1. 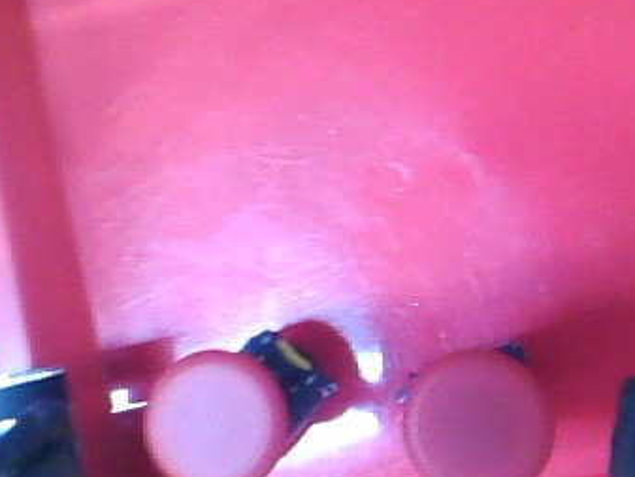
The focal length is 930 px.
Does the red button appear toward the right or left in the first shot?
right
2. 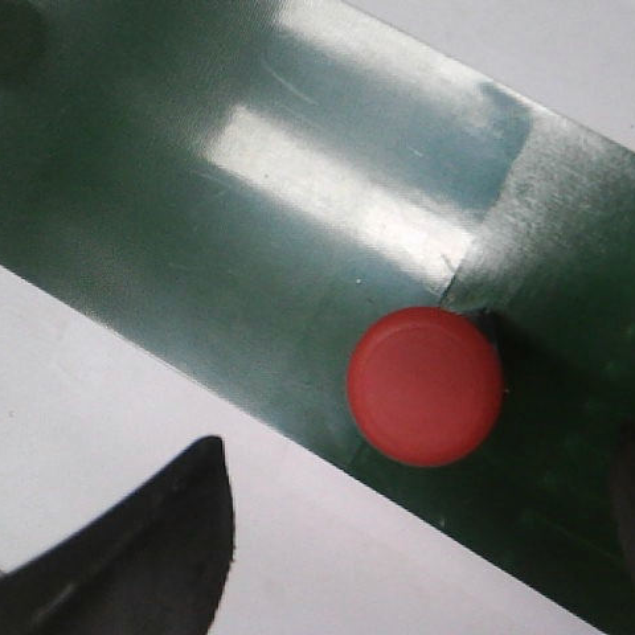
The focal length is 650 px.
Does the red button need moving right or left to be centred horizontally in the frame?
left
